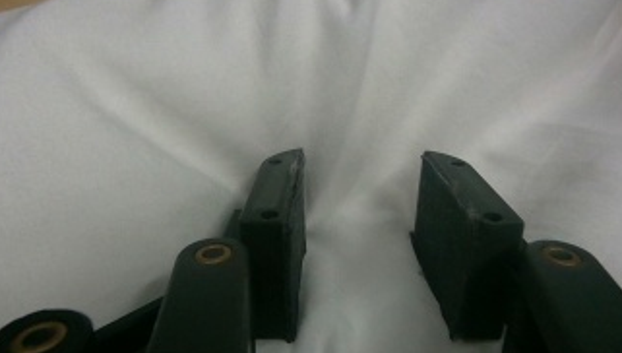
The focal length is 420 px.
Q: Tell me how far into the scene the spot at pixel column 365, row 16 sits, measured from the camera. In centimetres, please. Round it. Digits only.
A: 14
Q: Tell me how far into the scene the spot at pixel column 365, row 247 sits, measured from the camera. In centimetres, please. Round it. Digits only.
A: 11
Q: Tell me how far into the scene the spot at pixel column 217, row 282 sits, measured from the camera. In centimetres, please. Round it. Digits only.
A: 7
